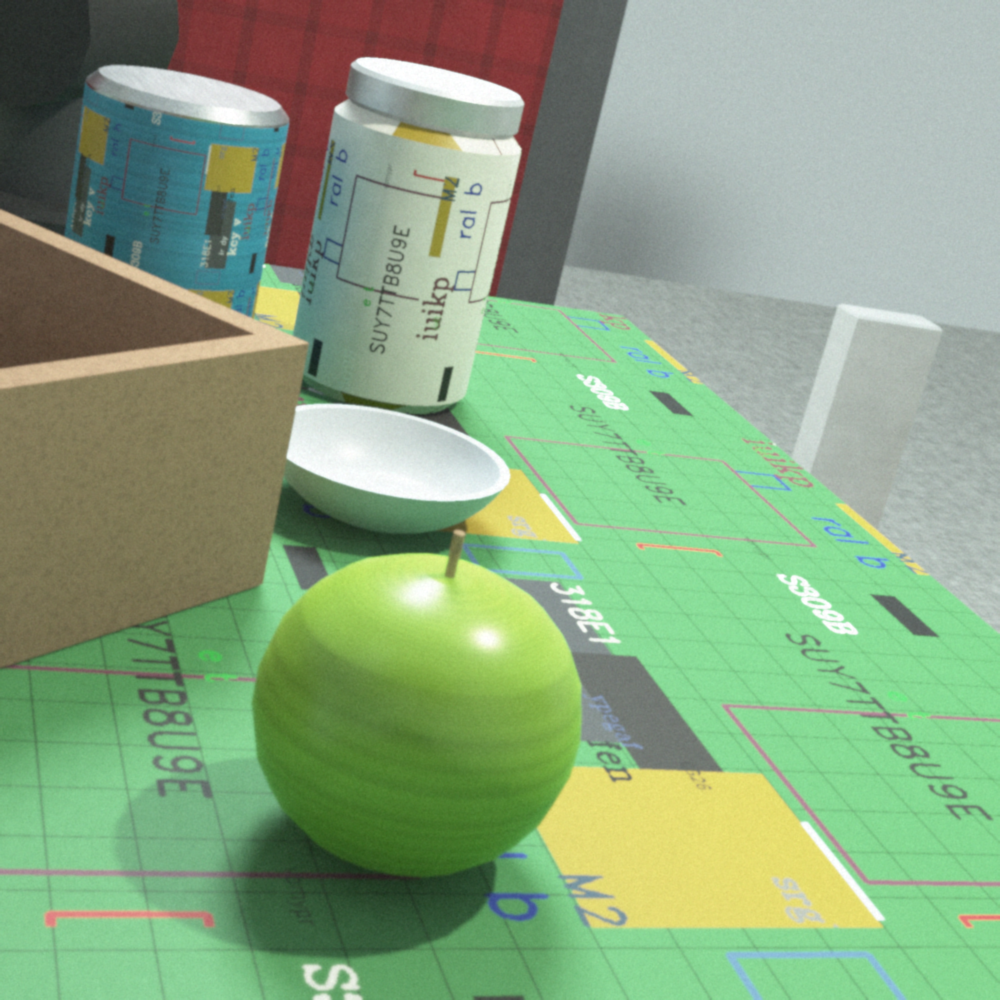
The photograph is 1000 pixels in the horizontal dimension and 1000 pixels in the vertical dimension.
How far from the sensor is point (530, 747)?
342mm

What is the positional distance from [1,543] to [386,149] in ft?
0.928

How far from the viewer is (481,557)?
54.9 cm

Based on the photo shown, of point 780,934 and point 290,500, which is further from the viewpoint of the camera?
point 290,500

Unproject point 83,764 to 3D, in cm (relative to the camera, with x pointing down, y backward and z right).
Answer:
(6.0, -38.0, -9.5)

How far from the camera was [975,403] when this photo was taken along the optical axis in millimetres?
4990

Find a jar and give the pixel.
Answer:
[406, 235]

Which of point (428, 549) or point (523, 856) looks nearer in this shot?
point (523, 856)

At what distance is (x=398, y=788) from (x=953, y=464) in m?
4.143

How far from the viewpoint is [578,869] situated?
0.386 m

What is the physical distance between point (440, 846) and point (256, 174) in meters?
0.327

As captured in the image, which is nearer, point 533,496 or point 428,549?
point 428,549

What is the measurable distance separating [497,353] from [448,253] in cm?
14.8

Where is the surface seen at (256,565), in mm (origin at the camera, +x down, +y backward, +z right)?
(19, -483, -71)

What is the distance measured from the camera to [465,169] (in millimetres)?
631

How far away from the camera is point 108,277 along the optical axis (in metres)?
0.488

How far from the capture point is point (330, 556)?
52.2 centimetres

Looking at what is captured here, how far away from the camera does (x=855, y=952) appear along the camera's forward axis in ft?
1.246
